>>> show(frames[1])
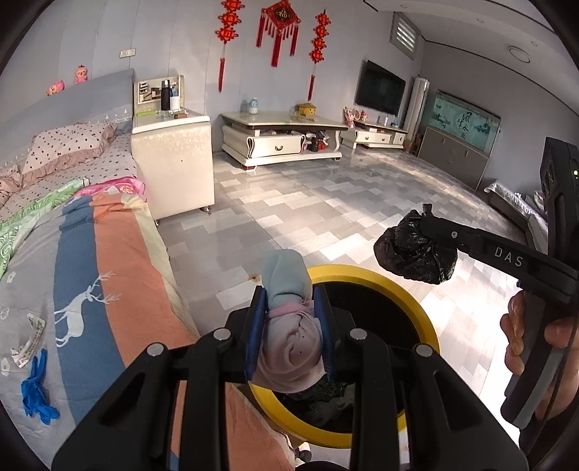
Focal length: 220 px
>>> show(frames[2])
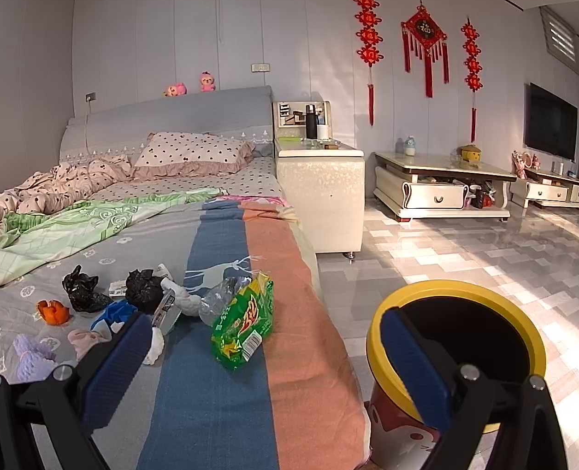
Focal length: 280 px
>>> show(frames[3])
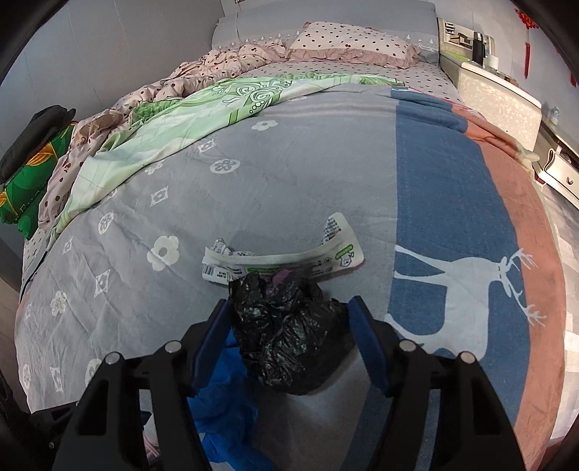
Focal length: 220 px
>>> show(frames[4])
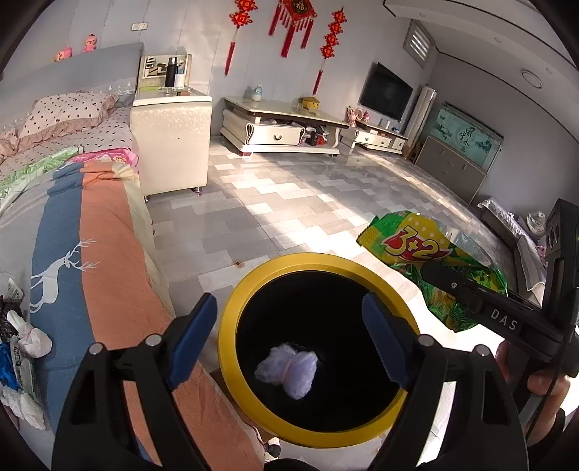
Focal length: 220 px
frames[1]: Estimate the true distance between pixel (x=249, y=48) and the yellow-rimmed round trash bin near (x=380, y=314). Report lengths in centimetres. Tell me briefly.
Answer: The distance is about 263.0 centimeters.
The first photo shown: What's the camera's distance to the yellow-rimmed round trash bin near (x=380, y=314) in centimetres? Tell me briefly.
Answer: Depth: 34.3 centimeters.
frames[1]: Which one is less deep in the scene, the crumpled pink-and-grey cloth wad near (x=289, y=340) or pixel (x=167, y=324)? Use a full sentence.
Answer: The crumpled pink-and-grey cloth wad near (x=289, y=340) is nearer the lens.
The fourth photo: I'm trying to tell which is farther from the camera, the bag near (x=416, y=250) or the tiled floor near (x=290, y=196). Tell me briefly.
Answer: The tiled floor is further.
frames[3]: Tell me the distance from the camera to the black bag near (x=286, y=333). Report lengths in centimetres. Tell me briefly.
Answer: That's 10.9 centimeters.
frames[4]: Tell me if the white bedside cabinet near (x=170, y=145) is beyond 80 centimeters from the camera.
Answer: Yes.
